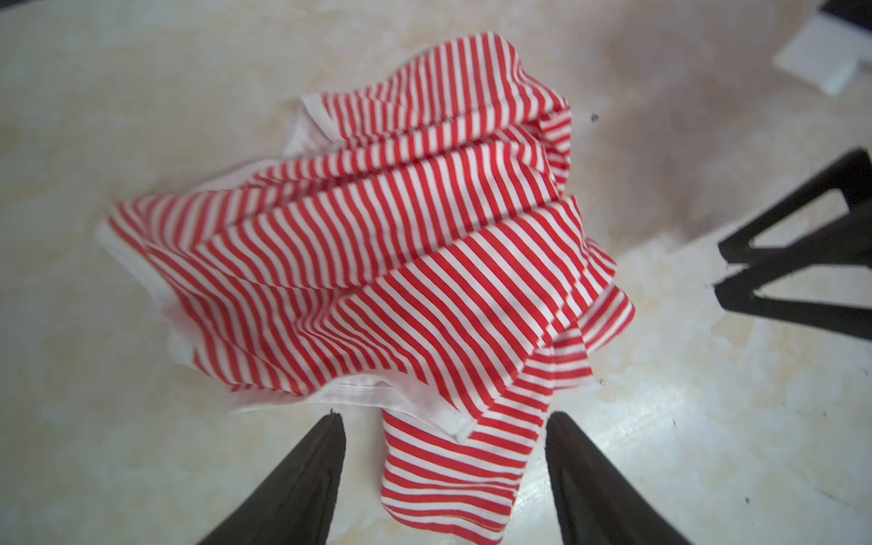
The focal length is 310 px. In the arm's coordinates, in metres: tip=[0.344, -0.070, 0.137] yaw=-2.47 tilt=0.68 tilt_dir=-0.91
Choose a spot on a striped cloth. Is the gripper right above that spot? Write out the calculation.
Striped cloth: pixel (388, 271)
Going straight down, the gripper lands at: (434, 382)
Gap right in the image ≈ -0.032 m
Gap up in the image ≈ 0.071 m
Image right, in the arm's axes = (cos(yaw), sin(yaw)) = (cos(-2.47), sin(-2.47)) = (-0.783, -0.622)
Image up, in the arm's axes = (-sin(yaw), cos(yaw)) = (0.622, -0.783)
Move = gap right × image right + gap up × image up = -0.032 × (-0.783, -0.622) + 0.071 × (0.622, -0.783) = (0.069, -0.036) m
Goal = tip + move = (0.344, -0.070) + (0.069, -0.036) = (0.413, -0.106) m
Length of the move = √(0.069² + (-0.036)²) = 0.078 m
Lined up (within 0.02 m)? 0.078 ≥ 0.02, so no
